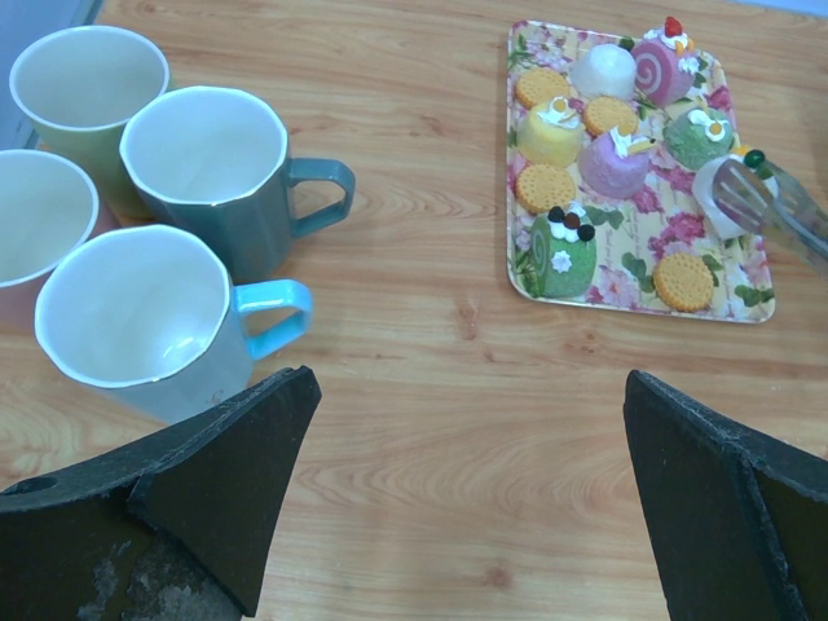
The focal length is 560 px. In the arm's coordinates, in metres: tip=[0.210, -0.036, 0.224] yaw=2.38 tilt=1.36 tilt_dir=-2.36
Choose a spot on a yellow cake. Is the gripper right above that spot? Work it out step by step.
Yellow cake: at (551, 130)
Going straight down, the gripper lands at: (414, 502)
Error right in the picture ≈ 0.094 m
Error up in the picture ≈ 0.284 m
Picture right, in the arm's axes = (cos(yaw), sin(yaw)) = (cos(2.38), sin(2.38)) = (-0.724, 0.690)
Picture up, in the arm's axes = (-sin(yaw), cos(yaw)) = (-0.690, -0.724)
Move = error right × picture right + error up × picture up = 0.094 × (-0.724, 0.690) + 0.284 × (-0.690, -0.724) = (-0.264, -0.141) m
New position = tip + move = (0.210, -0.036) + (-0.264, -0.141) = (-0.054, -0.177) m
Length of the move = √((-0.264)² + (-0.141)²) = 0.299 m
Lined up (within 0.02 m)? 0.299 ≥ 0.02, so no
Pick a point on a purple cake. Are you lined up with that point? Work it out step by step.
Purple cake: at (615, 162)
Going straight down, the gripper lands at: (414, 502)
Error right in the picture ≈ 0.145 m
Error up in the picture ≈ 0.257 m
Picture right, in the arm's axes = (cos(yaw), sin(yaw)) = (cos(2.38), sin(2.38)) = (-0.724, 0.690)
Picture up, in the arm's axes = (-sin(yaw), cos(yaw)) = (-0.690, -0.724)
Move = error right × picture right + error up × picture up = 0.145 × (-0.724, 0.690) + 0.257 × (-0.690, -0.724) = (-0.282, -0.086) m
New position = tip + move = (0.210, -0.036) + (-0.282, -0.086) = (-0.072, -0.122) m
Length of the move = √((-0.282)² + (-0.086)²) = 0.295 m
Lined up (within 0.02 m)? 0.295 ≥ 0.02, so no
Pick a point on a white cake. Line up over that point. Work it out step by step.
White cake: at (604, 70)
Going straight down, the gripper lands at: (414, 502)
Error right in the picture ≈ 0.149 m
Error up in the picture ≈ 0.363 m
Picture right, in the arm's axes = (cos(yaw), sin(yaw)) = (cos(2.38), sin(2.38)) = (-0.724, 0.690)
Picture up, in the arm's axes = (-sin(yaw), cos(yaw)) = (-0.690, -0.724)
Move = error right × picture right + error up × picture up = 0.149 × (-0.724, 0.690) + 0.363 × (-0.690, -0.724) = (-0.358, -0.160) m
New position = tip + move = (0.210, -0.036) + (-0.358, -0.160) = (-0.148, -0.196) m
Length of the move = √((-0.358)² + (-0.160)²) = 0.392 m
Already lined up (within 0.02 m)? 0.392 ≥ 0.02, so no
